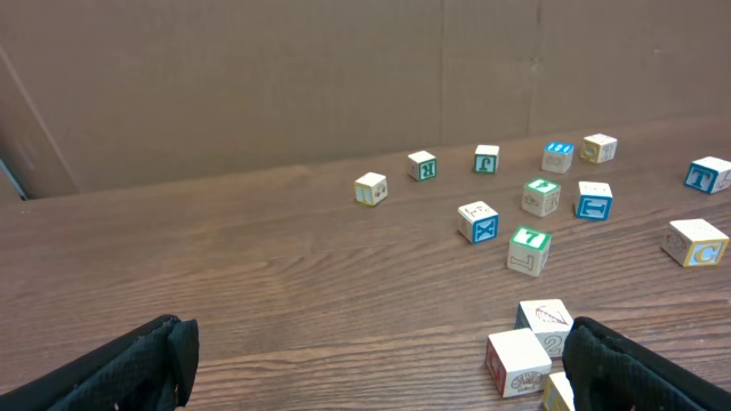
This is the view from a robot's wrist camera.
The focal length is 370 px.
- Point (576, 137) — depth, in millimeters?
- 598 millimeters from the camera.
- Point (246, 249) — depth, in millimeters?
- 424 millimeters from the camera.
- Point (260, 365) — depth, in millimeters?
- 287 millimeters from the camera.
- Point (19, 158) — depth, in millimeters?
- 628 millimeters from the camera.
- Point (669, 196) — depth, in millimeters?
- 425 millimeters from the camera.
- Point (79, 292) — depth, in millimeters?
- 389 millimeters from the camera.
